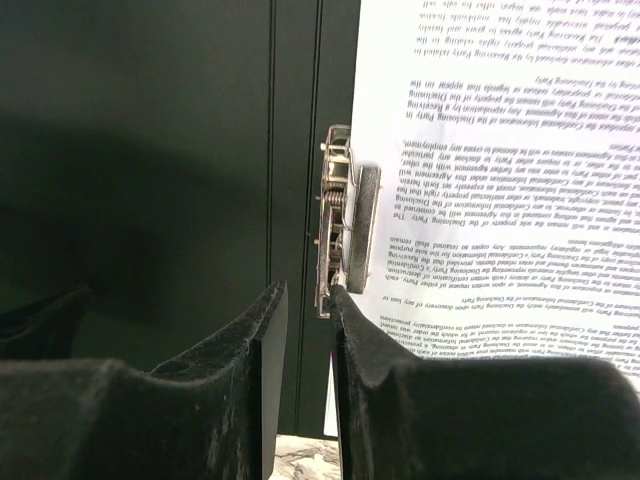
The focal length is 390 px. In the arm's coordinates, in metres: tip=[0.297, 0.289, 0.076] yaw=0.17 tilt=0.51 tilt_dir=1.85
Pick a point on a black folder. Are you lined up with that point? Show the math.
Black folder: at (149, 151)
Where the gripper would land: (318, 243)
Offset right in the image: about -0.082 m
Offset up in the image: about 0.048 m
Image right, in the arm's axes = (cos(yaw), sin(yaw)) = (cos(0.17), sin(0.17)) = (0.986, 0.169)
Image up, in the arm's axes = (-sin(yaw), cos(yaw)) = (-0.169, 0.986)
Move = offset right * image right + offset up * image up = -0.082 * (0.986, 0.169) + 0.048 * (-0.169, 0.986) = (-0.089, 0.033) m
Goal = tip + move = (0.297, 0.289) + (-0.089, 0.033) = (0.208, 0.322) m
Distance to move = sqrt((-0.089)^2 + 0.033^2) = 0.095 m
Lined up (within 0.02 m)? 0.095 >= 0.02, so no
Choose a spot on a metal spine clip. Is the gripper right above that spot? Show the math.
Metal spine clip: at (340, 229)
Where the gripper would land: (318, 243)
Offset right in the image: about 0.012 m
Offset up in the image: about 0.008 m
Image right, in the arm's axes = (cos(yaw), sin(yaw)) = (cos(0.17), sin(0.17)) = (0.986, 0.169)
Image up, in the arm's axes = (-sin(yaw), cos(yaw)) = (-0.169, 0.986)
Move = offset right * image right + offset up * image up = 0.012 * (0.986, 0.169) + 0.008 * (-0.169, 0.986) = (0.010, 0.010) m
Goal = tip + move = (0.297, 0.289) + (0.010, 0.010) = (0.307, 0.299) m
Distance to move = sqrt(0.010^2 + 0.010^2) = 0.014 m
Lined up (within 0.02 m)? 0.014 < 0.02, so yes
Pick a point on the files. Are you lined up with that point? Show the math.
Files: at (500, 151)
Where the gripper would land: (318, 243)
Offset right in the image: about 0.083 m
Offset up in the image: about 0.046 m
Image right, in the arm's axes = (cos(yaw), sin(yaw)) = (cos(0.17), sin(0.17)) = (0.986, 0.169)
Image up, in the arm's axes = (-sin(yaw), cos(yaw)) = (-0.169, 0.986)
Move = offset right * image right + offset up * image up = 0.083 * (0.986, 0.169) + 0.046 * (-0.169, 0.986) = (0.074, 0.059) m
Goal = tip + move = (0.297, 0.289) + (0.074, 0.059) = (0.371, 0.348) m
Distance to move = sqrt(0.074^2 + 0.059^2) = 0.095 m
Lined up (within 0.02 m)? 0.095 >= 0.02, so no
